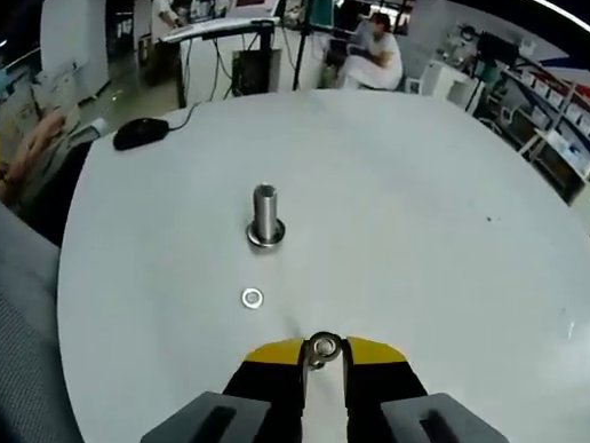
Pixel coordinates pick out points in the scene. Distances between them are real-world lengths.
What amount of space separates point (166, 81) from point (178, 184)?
3.116 metres

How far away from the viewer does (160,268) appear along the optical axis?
0.205 m

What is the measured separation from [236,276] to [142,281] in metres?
0.096

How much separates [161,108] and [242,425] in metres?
2.923

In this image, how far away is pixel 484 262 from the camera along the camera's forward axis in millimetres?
236

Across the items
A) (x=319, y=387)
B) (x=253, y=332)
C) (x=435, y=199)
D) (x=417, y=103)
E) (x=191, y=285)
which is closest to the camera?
(x=319, y=387)

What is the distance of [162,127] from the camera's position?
349mm

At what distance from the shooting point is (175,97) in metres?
2.288

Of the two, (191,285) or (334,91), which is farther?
(334,91)

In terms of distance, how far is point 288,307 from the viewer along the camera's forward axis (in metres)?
0.193

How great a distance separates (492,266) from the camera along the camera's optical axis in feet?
0.763

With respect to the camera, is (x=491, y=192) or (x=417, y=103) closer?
(x=491, y=192)

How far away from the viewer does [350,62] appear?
1.738 metres

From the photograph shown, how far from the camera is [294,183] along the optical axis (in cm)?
29.5

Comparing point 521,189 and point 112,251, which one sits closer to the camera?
point 112,251

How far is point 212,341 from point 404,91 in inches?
91.90

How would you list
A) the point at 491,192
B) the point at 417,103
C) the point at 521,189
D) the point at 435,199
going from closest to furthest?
the point at 435,199 → the point at 491,192 → the point at 521,189 → the point at 417,103

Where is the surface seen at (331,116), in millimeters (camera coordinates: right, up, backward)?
(68, 209, -443)

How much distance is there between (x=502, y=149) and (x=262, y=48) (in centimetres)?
83.1

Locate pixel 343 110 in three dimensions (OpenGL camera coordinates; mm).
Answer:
(99, 238, -470)

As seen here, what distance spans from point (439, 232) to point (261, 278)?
21.9 centimetres

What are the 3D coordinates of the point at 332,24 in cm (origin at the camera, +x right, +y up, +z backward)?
(21.5, 137.7, -125.2)

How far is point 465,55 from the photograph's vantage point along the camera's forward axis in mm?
2690
